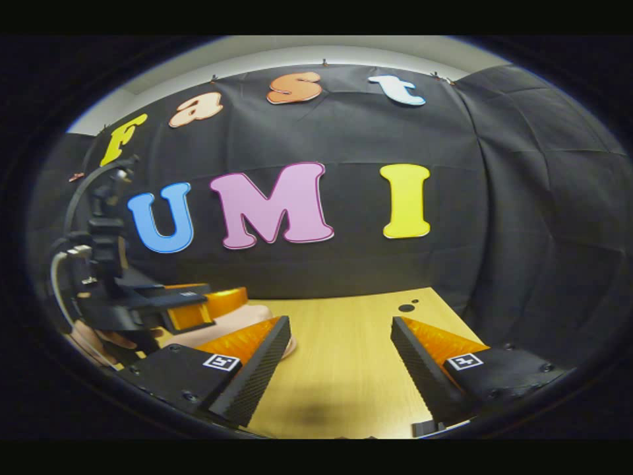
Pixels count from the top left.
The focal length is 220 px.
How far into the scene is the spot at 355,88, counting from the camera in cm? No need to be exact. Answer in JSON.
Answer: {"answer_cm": 53}
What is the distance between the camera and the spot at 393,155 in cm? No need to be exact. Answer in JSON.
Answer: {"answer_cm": 58}
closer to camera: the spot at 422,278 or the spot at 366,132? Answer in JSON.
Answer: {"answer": "spot at 366,132"}
